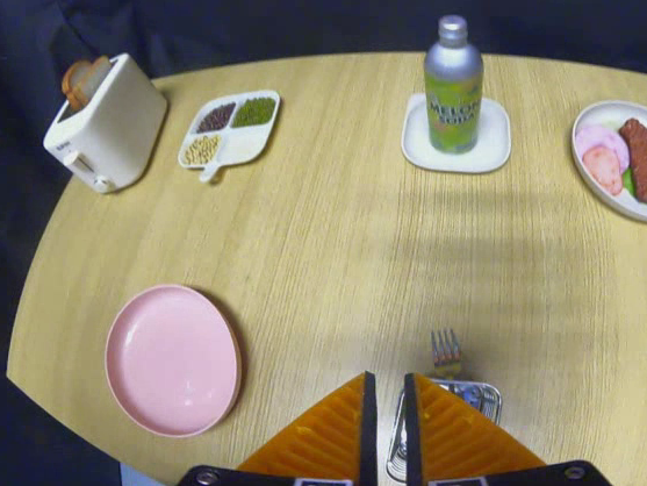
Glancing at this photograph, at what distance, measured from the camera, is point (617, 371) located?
0.891ft

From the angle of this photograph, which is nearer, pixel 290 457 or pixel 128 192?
pixel 290 457

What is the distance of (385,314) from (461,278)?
9.0cm

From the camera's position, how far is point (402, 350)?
0.359 m

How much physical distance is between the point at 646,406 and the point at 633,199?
0.888 feet

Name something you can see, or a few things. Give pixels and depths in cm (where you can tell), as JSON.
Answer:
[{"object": "meat plate", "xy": [640, 161], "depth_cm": 32.6}, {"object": "pink plate", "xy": [172, 359], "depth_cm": 42.4}, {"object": "white coaster", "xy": [491, 142], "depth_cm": 42.8}, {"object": "wire cutlery holder", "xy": [474, 395]}, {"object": "fork", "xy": [445, 352], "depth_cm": 34.2}]

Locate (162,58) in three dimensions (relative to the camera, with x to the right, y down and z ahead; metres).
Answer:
(-0.461, -0.550, 0.850)

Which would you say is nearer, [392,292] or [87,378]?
[392,292]

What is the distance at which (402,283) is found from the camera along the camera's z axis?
39.0 centimetres

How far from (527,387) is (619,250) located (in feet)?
0.652

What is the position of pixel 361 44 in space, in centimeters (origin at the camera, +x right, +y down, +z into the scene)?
(5.8, -42.8, 62.8)

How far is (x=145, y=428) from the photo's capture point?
14.71 inches

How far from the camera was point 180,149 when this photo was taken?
1.903ft

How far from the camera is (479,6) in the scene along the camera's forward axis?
457 millimetres

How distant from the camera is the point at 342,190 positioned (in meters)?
0.467

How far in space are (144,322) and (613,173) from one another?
61.7cm

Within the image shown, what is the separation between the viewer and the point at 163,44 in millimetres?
792

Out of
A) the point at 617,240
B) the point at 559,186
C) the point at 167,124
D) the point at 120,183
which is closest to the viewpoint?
the point at 617,240
